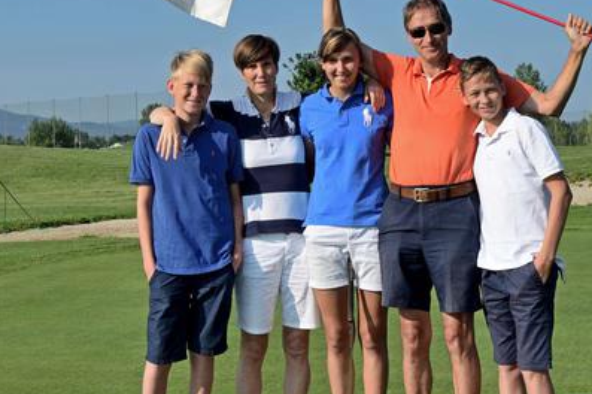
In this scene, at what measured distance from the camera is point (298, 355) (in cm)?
512

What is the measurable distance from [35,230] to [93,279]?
10.3 m

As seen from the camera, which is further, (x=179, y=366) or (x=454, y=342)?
(x=179, y=366)

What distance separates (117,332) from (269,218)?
3617 millimetres

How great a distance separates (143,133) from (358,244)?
1125 millimetres

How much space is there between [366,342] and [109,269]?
7.89 meters

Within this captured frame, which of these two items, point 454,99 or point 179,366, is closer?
point 454,99

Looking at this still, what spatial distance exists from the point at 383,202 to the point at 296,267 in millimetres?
538

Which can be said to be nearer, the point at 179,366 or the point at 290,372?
the point at 290,372

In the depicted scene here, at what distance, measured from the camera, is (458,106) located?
464cm

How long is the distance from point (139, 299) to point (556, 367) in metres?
4.62

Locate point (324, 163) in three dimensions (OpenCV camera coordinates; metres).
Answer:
(0.13, -0.16, 4.85)

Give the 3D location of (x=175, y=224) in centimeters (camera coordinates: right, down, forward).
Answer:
(-55, 13, 486)

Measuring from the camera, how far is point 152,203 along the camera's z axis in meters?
4.93

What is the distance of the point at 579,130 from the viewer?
253 ft

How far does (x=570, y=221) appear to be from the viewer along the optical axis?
21547 mm

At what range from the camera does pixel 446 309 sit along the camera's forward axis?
468cm

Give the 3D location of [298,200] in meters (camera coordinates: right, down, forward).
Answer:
(0.01, 0.02, 5.02)

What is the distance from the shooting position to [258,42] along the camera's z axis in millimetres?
4967

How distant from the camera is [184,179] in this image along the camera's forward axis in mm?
4859

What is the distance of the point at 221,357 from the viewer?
721 cm
